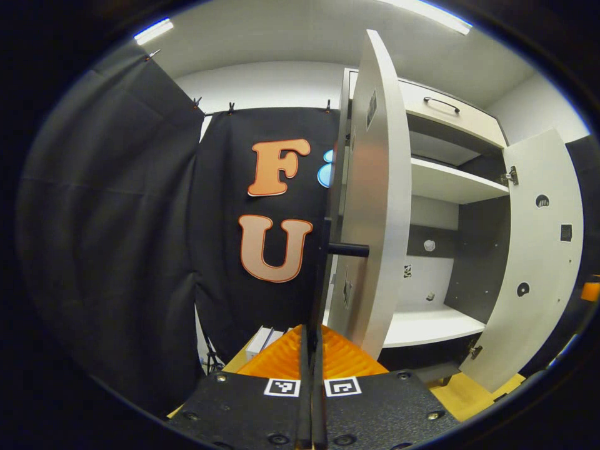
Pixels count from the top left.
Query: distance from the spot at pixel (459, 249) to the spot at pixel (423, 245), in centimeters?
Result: Approx. 7.1 cm.
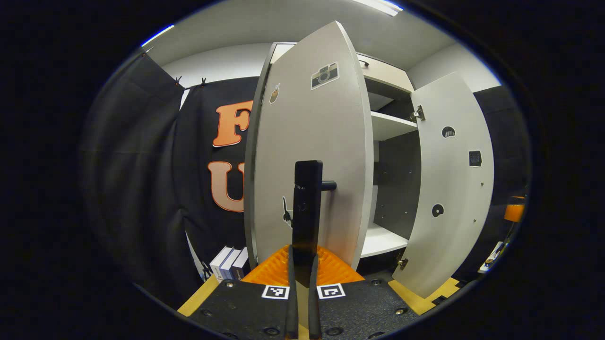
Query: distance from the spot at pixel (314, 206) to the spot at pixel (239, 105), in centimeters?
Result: Approx. 38.5 cm.
